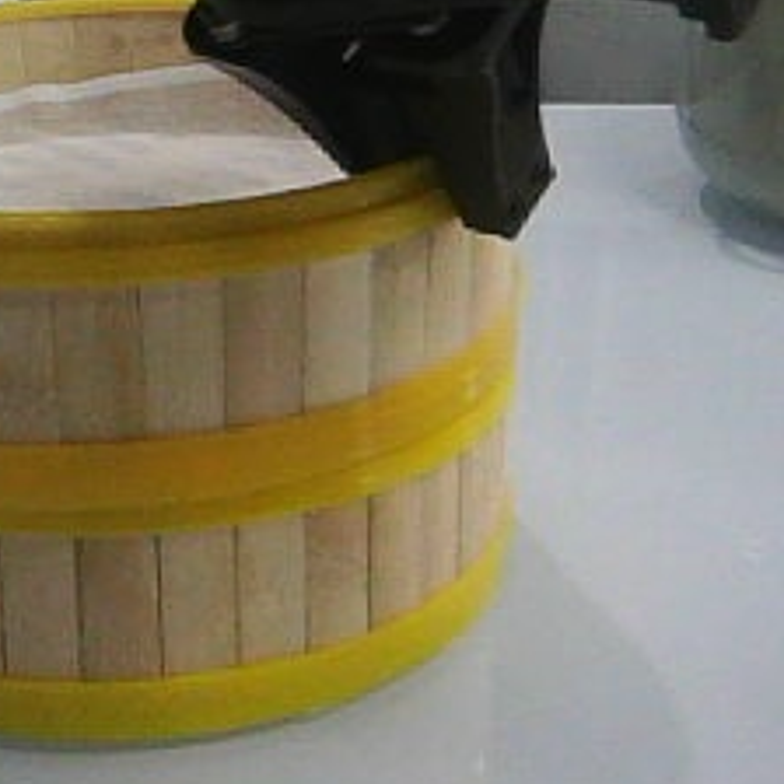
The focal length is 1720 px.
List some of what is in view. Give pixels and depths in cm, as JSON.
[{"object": "bamboo steamer tray yellow rim", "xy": [75, 250], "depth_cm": 35.1}, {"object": "grey armchair", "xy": [600, 50], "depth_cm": 108.2}]
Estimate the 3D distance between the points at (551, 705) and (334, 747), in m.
0.06
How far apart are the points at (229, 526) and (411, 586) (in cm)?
5.8
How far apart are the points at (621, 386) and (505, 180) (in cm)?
24.9
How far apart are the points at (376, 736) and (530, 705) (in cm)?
4.1
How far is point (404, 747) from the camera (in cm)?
40.6
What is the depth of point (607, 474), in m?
0.54
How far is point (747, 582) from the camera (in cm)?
47.6
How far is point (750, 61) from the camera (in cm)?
70.3
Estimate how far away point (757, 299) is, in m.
0.69
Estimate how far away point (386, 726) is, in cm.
41.5
